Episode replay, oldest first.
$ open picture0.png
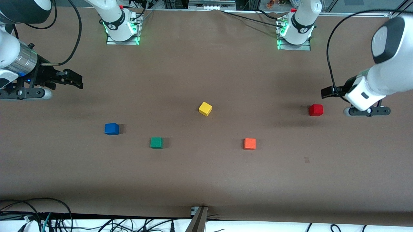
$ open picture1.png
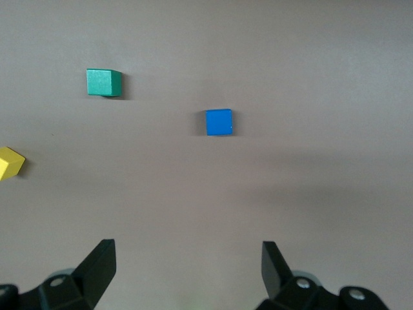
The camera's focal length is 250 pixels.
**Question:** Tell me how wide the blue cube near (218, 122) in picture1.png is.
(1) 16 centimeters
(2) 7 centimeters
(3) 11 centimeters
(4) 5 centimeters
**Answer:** (4)

